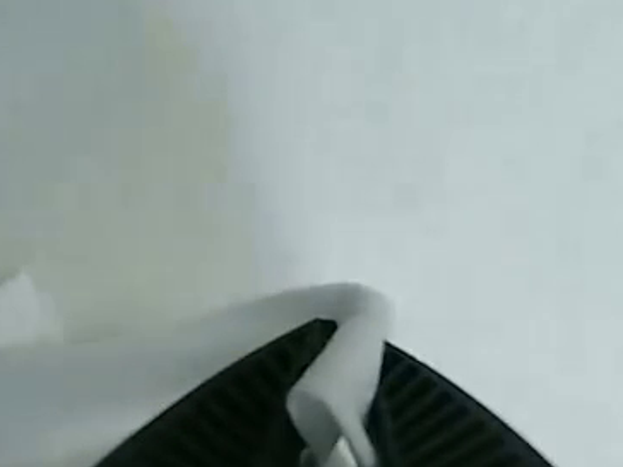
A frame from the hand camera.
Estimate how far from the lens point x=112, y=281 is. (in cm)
23 centimetres
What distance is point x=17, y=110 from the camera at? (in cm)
22 centimetres
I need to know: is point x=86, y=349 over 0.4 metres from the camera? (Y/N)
N
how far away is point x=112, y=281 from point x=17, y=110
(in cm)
5 centimetres
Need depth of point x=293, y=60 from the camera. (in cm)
22 centimetres
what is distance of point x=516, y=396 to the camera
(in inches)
9 inches
